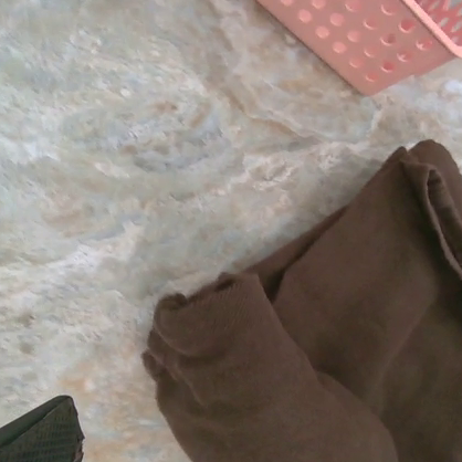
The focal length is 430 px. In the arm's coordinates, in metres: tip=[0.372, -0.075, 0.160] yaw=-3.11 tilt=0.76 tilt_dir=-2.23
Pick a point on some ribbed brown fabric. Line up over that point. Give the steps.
Ribbed brown fabric: pixel (332, 378)
Going straight down, the gripper lands at: (137, 356)
Offset right in the picture ≈ 0.105 m
Offset up in the picture ≈ -0.017 m
Picture right, in the arm's axes = (cos(yaw), sin(yaw)) = (cos(-3.11), sin(-3.11)) = (-1.000, -0.032)
Picture up, in the arm's axes = (-sin(yaw), cos(yaw)) = (0.032, -1.000)
Move = offset right × picture right + offset up × picture up = 0.105 × (-1.000, -0.032) + (-0.017) × (0.032, -1.000) = (-0.106, 0.014) m
Goal = tip + move = (0.372, -0.075) + (-0.106, 0.014) = (0.266, -0.061) m
Distance to move = √((-0.106)² + 0.014²) = 0.107 m
Lined up before the move (within 0.02 m)? 0.107 ≥ 0.02, so no
